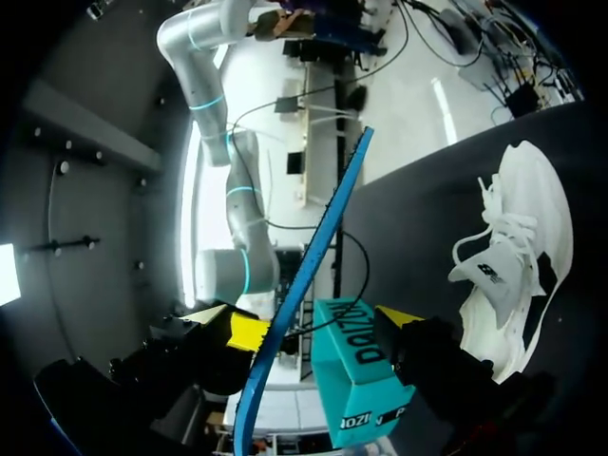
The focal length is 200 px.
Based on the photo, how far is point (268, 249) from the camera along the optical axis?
1.290ft

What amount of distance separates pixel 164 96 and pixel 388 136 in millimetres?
3724

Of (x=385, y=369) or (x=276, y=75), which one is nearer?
(x=385, y=369)

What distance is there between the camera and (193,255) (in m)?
3.035

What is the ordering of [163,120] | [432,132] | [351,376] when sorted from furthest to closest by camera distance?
[163,120] > [432,132] > [351,376]

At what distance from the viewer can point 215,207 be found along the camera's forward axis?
9.919ft

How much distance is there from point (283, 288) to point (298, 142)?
2.308 metres

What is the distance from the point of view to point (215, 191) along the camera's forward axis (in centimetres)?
300.9

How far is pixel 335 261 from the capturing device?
126.03 inches

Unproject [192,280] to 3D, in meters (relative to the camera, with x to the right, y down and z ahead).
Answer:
(-1.765, 0.759, 2.801)

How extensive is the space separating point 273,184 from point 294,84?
6.730 ft

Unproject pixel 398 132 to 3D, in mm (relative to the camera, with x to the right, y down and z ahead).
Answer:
(907, -955, 1576)

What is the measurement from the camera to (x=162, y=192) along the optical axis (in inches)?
101.31

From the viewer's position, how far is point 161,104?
90.70 inches

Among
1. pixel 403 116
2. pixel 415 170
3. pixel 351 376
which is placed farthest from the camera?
pixel 403 116

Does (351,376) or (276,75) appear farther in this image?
(276,75)

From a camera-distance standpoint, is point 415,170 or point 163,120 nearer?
point 415,170

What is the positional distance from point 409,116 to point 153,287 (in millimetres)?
4119

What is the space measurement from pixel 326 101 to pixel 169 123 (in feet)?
9.211

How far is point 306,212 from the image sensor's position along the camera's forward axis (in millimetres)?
3124

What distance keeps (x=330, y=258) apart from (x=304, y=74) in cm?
352.0

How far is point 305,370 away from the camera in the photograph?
3095 millimetres

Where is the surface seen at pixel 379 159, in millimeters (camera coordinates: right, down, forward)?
(854, -826, 2016)
